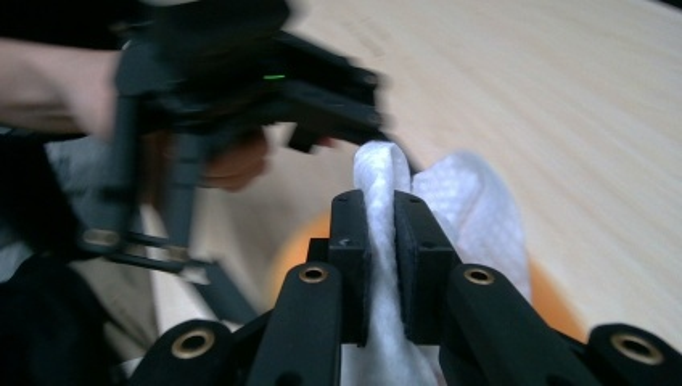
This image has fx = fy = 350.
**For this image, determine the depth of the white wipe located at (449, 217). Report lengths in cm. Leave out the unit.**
12.5

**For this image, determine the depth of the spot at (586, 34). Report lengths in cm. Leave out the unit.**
38.0

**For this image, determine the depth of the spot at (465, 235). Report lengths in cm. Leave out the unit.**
12.2

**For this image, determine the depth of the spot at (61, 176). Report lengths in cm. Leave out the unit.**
125.3

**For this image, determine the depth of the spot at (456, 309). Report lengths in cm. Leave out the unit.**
6.3

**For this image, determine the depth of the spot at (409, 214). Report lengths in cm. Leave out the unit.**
8.9

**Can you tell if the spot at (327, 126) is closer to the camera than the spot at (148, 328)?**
yep

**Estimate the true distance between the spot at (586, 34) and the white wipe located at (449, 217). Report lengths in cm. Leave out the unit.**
38.9

